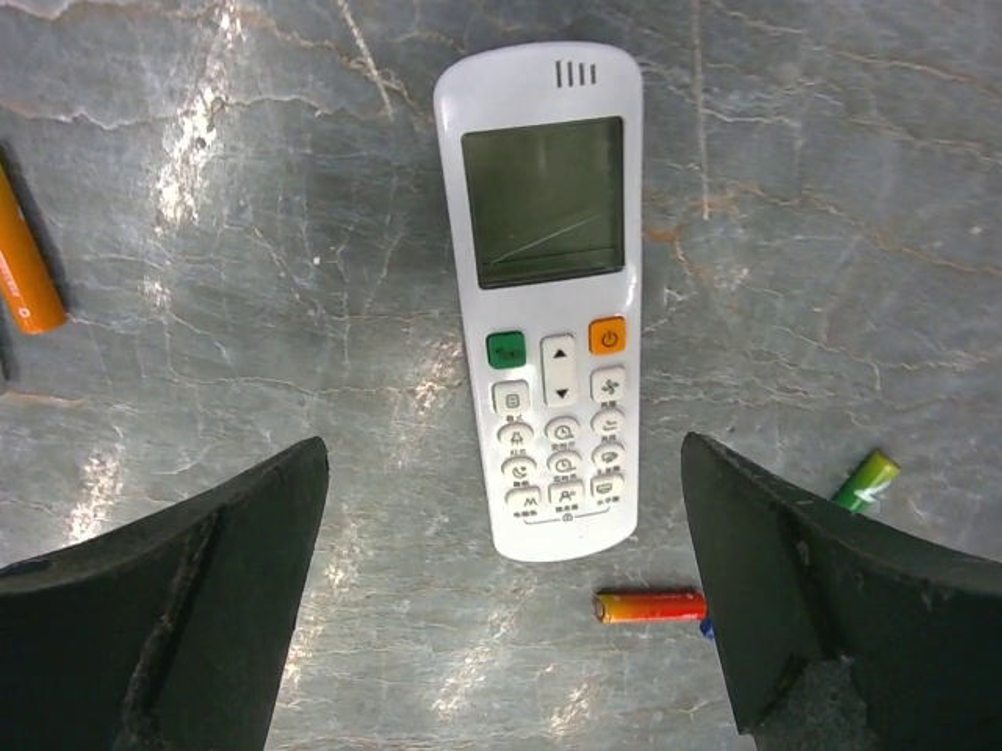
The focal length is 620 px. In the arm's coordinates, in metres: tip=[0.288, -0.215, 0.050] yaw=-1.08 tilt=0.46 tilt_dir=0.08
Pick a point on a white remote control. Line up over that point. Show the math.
White remote control: pixel (540, 121)
Where the gripper would land: (487, 417)
Offset right in the picture: about 0.013 m
Offset up in the picture: about 0.075 m
Picture right, in the arm's axes = (cos(yaw), sin(yaw)) = (cos(-1.08), sin(-1.08)) = (0.471, -0.882)
Picture up, in the arm's axes = (-sin(yaw), cos(yaw)) = (0.882, 0.471)
Move = offset right * picture right + offset up * picture up = 0.013 * (0.471, -0.882) + 0.075 * (0.882, 0.471) = (0.072, 0.024) m
Goal = tip + move = (0.288, -0.215) + (0.072, 0.024) = (0.360, -0.191) m
Length of the move = sqrt(0.072^2 + 0.024^2) = 0.076 m
Already lined up (within 0.02 m)? 0.076 >= 0.02, so no
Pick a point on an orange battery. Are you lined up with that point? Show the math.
Orange battery: pixel (25, 282)
Where the gripper would land: (487, 417)
Offset right in the picture: about -0.106 m
Offset up in the picture: about 0.041 m
Picture right, in the arm's axes = (cos(yaw), sin(yaw)) = (cos(-1.08), sin(-1.08)) = (0.471, -0.882)
Picture up, in the arm's axes = (-sin(yaw), cos(yaw)) = (0.882, 0.471)
Move = offset right * picture right + offset up * picture up = -0.106 * (0.471, -0.882) + 0.041 * (0.882, 0.471) = (-0.014, 0.113) m
Goal = tip + move = (0.288, -0.215) + (-0.014, 0.113) = (0.274, -0.102) m
Length of the move = sqrt((-0.014)^2 + 0.113^2) = 0.114 m
Lined up (within 0.02 m)? 0.114 >= 0.02, so no
